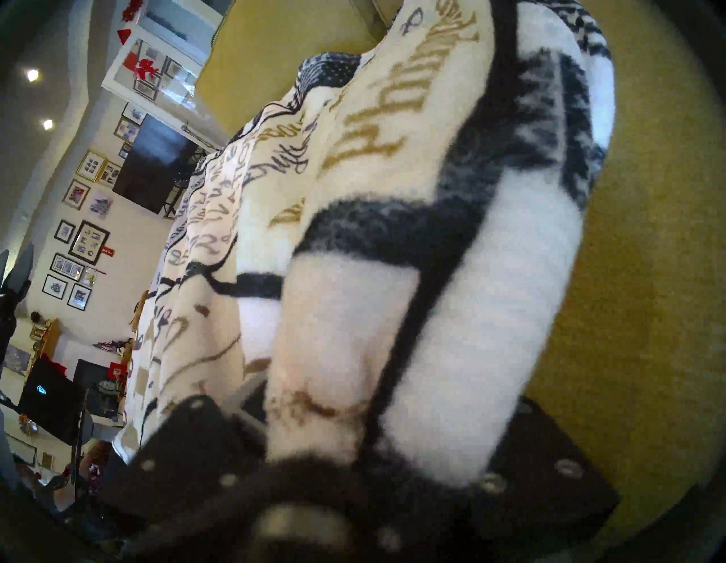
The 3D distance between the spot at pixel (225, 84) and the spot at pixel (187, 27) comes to 2.93 m.
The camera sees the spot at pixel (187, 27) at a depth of 2.15 m.
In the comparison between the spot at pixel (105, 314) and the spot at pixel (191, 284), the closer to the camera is the spot at pixel (191, 284).
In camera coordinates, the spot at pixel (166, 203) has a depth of 4.05 m.
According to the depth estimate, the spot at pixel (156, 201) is 3.97 m from the camera.
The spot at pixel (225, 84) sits 0.61 m from the camera.
